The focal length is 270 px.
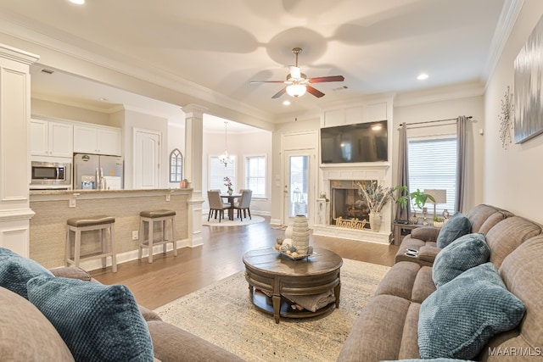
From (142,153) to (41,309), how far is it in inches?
256

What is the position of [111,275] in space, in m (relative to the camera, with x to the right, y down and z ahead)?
(-2.05, 1.21, 3.45)

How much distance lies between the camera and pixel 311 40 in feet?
10.9

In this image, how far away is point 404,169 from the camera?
528 cm

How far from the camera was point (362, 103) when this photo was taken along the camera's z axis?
5.63 metres

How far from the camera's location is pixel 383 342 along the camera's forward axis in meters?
1.29

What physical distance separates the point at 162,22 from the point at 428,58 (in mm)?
3550

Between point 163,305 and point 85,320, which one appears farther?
point 163,305

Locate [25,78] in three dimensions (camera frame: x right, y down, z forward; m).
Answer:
(-2.61, -1.09, 2.85)

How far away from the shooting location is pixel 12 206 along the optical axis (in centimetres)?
277

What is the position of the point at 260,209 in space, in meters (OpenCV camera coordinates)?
(-0.40, 1.02, 9.48)

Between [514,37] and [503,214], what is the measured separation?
5.81 ft

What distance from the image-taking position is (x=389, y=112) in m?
5.34

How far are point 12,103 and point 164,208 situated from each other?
2350 millimetres

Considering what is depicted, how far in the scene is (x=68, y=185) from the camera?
217 inches

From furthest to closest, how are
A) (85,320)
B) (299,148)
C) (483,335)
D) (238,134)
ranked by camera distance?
1. (238,134)
2. (299,148)
3. (483,335)
4. (85,320)

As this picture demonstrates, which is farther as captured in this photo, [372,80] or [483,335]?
[372,80]

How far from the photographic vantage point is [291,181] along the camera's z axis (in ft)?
23.3

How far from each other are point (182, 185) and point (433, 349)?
4.45m

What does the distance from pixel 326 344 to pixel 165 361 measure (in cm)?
139

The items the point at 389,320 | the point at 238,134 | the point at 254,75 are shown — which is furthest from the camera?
the point at 238,134

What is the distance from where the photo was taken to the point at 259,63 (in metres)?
3.97

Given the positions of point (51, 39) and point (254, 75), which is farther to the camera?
point (254, 75)
